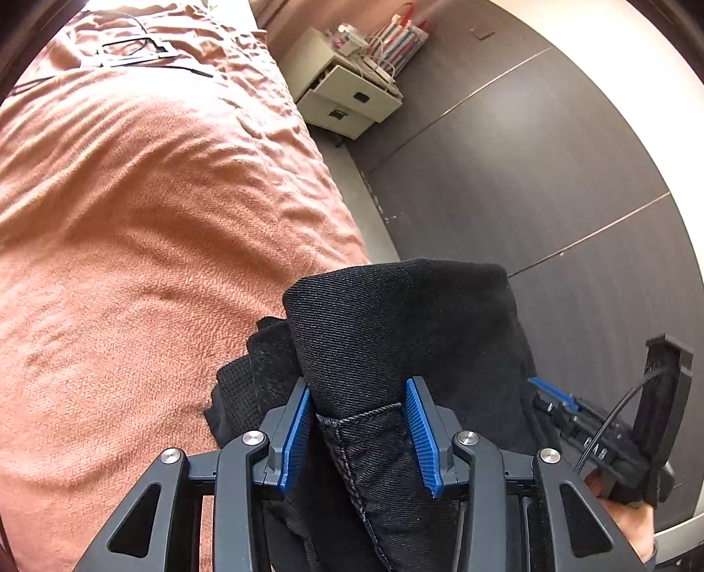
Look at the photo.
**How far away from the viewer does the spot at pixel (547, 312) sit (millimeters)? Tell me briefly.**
The camera sees the spot at pixel (547, 312) at a depth of 780 mm.

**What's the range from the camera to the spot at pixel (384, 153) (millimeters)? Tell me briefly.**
The depth of the spot at pixel (384, 153) is 1168 mm.

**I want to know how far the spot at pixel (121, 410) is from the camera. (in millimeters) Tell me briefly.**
Measured from the camera, the spot at pixel (121, 410) is 119 mm away.

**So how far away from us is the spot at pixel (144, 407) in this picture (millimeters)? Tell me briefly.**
The z-distance from the camera to the spot at pixel (144, 407) is 131 mm.

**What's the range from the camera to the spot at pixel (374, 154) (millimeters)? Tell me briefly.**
In camera coordinates, the spot at pixel (374, 154) has a depth of 1200 mm.

